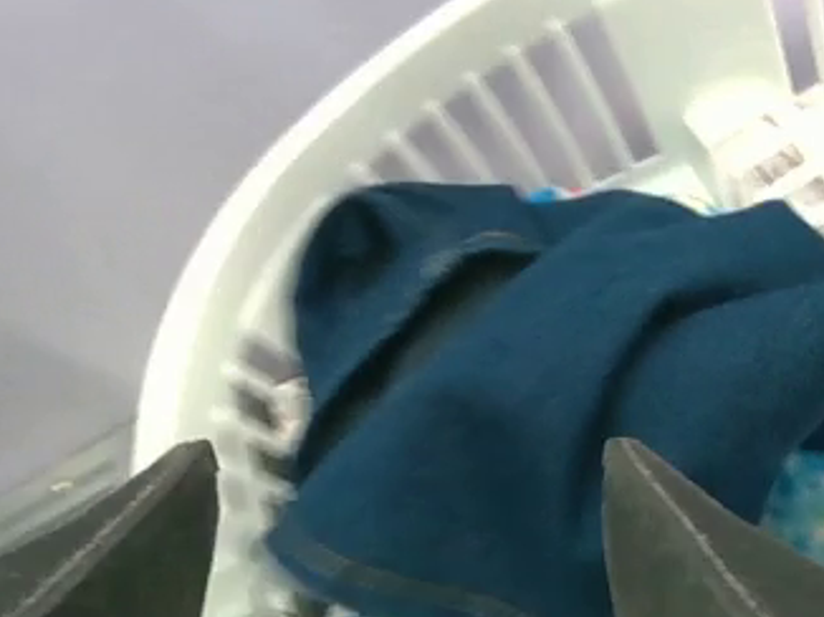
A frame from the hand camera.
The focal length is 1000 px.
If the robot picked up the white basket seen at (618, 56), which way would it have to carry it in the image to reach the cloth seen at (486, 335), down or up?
down
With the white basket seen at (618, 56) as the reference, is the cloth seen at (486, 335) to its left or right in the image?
left
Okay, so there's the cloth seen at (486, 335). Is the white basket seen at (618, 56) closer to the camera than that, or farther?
farther
